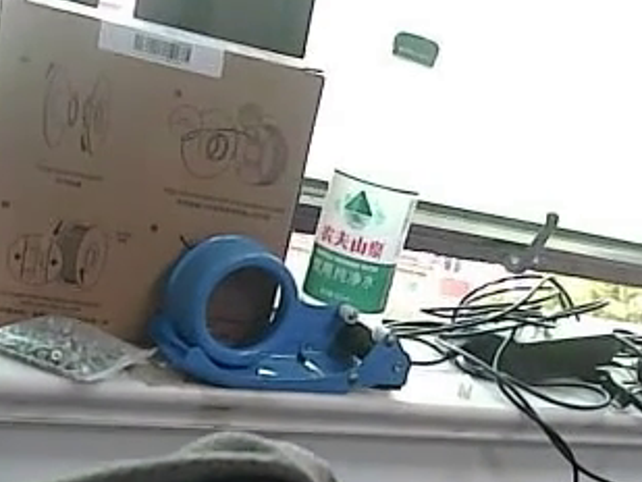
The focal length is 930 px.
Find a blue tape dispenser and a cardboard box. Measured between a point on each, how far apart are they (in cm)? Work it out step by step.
Blue tape dispenser: at (316, 347), depth ≈ 57.7 cm
Cardboard box: at (136, 140), depth ≈ 50.7 cm
Difference in the image plane ≈ 14.5 cm
Depth difference = 57.7 - 50.7 = 7.0 cm
Total distance = sqrt(difference in the image plane^2 + depth difference^2) = sqrt(14.5^2 + 7.0^2) = 16.1 cm
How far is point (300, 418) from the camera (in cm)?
56.2
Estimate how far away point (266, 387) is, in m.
0.549
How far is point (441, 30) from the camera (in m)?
0.831
